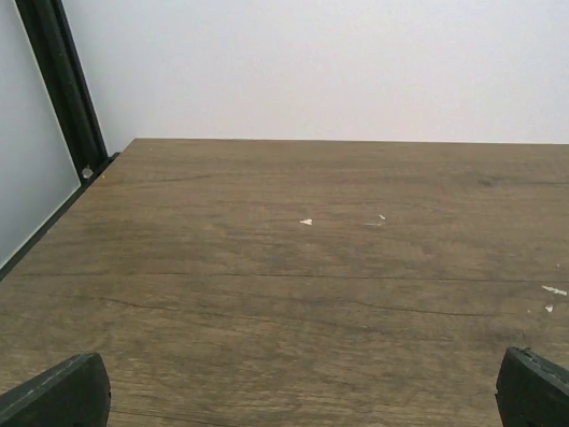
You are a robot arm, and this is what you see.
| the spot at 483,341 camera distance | 24 centimetres |
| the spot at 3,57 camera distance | 40 centimetres |
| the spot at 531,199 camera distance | 36 centimetres |
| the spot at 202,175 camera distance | 43 centimetres |
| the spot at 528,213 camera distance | 35 centimetres |
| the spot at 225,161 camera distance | 45 centimetres |
